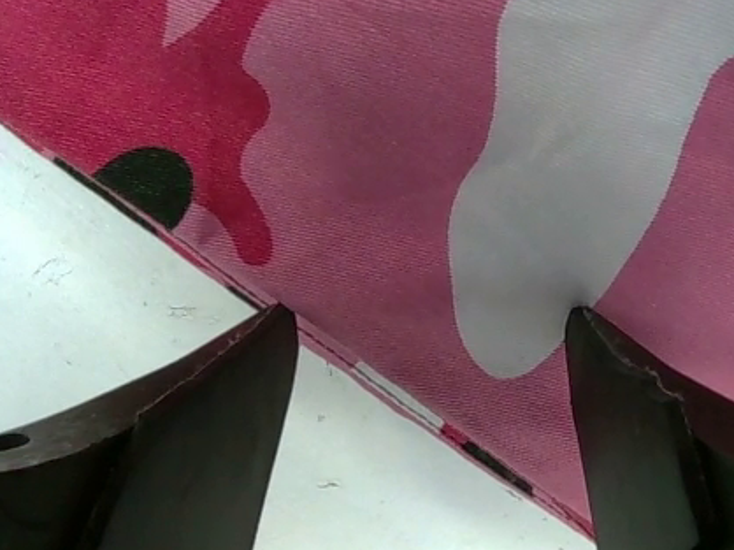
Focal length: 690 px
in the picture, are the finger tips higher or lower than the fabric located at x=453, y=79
In the picture, the finger tips appear lower than the fabric located at x=453, y=79.
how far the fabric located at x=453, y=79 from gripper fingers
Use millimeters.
57 mm away.
